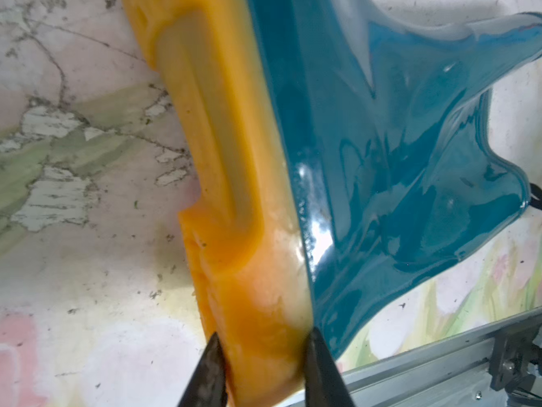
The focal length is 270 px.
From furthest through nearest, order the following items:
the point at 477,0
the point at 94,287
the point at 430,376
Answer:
the point at 430,376, the point at 477,0, the point at 94,287

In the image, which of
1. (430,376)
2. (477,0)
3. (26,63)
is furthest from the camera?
(430,376)

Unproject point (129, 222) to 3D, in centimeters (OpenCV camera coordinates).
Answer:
(-6.7, 0.8, 12.9)

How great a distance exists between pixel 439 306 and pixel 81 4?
330 mm

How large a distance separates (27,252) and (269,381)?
0.366 feet

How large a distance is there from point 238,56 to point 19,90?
0.10 metres

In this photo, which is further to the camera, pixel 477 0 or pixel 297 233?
pixel 477 0

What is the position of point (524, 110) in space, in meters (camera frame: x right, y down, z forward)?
(0.242, -0.084, 0.263)

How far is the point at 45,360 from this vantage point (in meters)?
0.12

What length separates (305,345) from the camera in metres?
0.08

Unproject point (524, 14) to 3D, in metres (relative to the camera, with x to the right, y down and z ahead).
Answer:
(0.206, -0.144, 0.221)

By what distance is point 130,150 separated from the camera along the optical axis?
12.3 cm

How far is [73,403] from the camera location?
135 mm

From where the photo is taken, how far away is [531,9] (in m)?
0.24

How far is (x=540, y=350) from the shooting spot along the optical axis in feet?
1.16

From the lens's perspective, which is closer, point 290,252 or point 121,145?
point 290,252

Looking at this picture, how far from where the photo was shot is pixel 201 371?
2.67 inches

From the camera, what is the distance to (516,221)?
0.30m

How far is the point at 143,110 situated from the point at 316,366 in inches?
4.56

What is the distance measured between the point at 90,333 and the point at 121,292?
0.89 inches

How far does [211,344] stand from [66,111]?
0.10 m

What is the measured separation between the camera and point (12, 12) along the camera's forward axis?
9.6 centimetres

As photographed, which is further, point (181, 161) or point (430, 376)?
point (430, 376)
